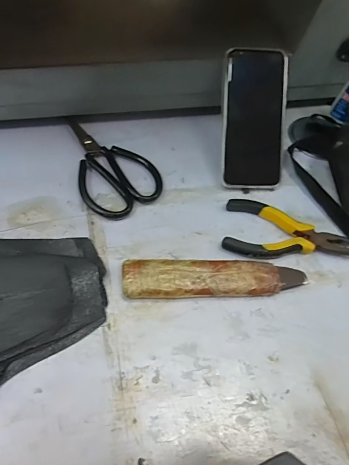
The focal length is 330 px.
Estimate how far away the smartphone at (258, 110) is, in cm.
40.4
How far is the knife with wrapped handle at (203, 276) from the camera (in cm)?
34.0
